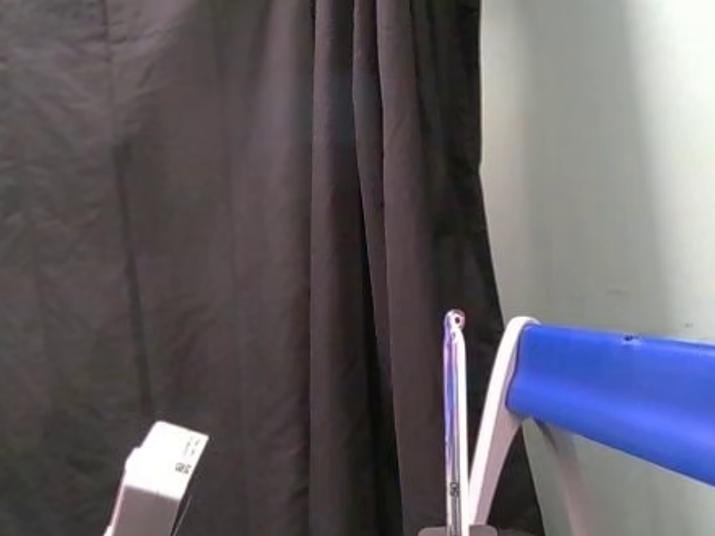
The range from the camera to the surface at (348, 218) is 106.2 cm.
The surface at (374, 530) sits 104.2 cm from the camera.
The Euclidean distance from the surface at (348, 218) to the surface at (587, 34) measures 48.0 cm.
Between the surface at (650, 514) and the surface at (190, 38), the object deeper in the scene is the surface at (190, 38).
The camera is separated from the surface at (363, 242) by 106.5 cm.
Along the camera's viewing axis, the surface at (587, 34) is 101.2 cm out.
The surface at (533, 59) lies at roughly 117.3 cm from the camera.
